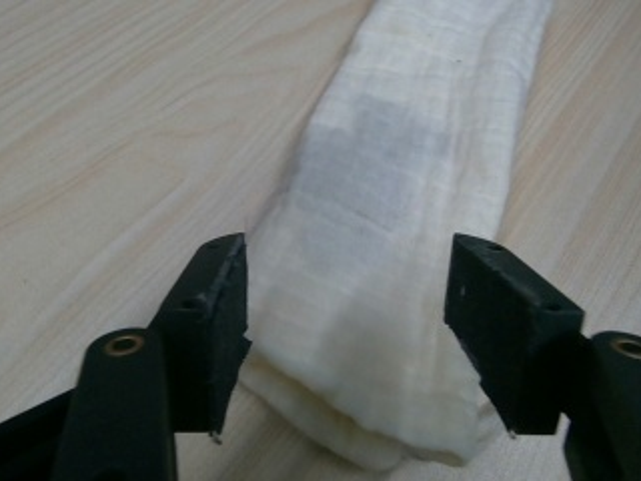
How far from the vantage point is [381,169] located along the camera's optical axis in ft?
0.547

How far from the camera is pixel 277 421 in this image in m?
0.126

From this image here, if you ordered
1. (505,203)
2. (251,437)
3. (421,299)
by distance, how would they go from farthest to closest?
(505,203), (421,299), (251,437)

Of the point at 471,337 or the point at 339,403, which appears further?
the point at 339,403

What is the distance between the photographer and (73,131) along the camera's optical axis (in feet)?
0.535

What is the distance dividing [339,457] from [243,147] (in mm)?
112

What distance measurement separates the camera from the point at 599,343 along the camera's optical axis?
0.065 m

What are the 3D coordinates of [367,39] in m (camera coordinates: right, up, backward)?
(0.021, 0.092, -0.198)

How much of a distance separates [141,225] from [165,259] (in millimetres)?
16

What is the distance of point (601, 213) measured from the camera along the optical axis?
6.57 inches

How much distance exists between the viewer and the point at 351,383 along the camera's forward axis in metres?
0.130

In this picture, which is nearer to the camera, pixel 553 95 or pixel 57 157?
pixel 57 157

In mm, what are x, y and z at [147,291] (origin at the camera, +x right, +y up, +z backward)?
(-56, -17, -139)

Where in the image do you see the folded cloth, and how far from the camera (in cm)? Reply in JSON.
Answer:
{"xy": [387, 249], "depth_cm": 15.2}

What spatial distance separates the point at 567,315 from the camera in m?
0.068

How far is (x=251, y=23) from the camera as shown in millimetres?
196

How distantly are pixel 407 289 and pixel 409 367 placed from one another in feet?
0.085

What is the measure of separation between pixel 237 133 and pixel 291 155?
0.023m
